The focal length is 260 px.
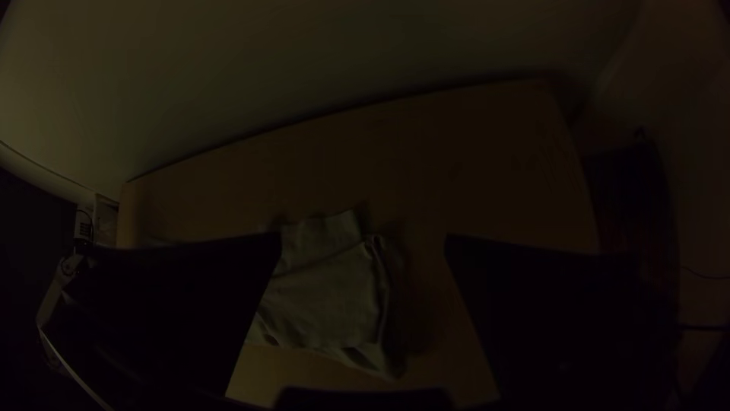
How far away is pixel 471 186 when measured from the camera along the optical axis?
341mm

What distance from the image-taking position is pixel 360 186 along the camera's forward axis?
385 millimetres

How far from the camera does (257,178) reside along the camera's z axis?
1.448 ft

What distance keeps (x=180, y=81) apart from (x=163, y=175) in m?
0.338

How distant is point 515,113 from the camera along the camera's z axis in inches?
13.96

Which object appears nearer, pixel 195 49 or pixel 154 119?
pixel 195 49

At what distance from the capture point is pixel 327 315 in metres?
0.329

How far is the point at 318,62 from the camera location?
1.206 feet

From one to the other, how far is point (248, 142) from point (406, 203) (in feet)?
1.065

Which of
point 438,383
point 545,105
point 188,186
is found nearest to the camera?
point 438,383

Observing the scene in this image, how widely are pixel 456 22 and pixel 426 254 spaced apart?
328mm

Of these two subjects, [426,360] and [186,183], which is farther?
[186,183]

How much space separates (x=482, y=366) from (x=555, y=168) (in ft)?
0.987

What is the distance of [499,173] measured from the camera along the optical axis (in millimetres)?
335

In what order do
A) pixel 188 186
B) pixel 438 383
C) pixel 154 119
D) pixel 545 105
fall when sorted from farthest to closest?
pixel 188 186 > pixel 154 119 > pixel 545 105 > pixel 438 383

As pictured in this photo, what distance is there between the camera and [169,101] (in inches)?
14.57

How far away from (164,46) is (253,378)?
55.3cm

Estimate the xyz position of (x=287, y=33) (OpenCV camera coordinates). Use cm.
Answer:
(-10.3, -19.0, 30.6)

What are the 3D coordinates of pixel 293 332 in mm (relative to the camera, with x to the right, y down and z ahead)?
(-106, 238, 330)

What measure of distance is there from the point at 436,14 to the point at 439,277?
0.353m

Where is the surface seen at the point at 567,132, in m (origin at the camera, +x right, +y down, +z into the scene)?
(0.325, -0.066, 0.320)

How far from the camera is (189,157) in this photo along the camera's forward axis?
563mm

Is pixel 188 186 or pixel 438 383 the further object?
pixel 188 186
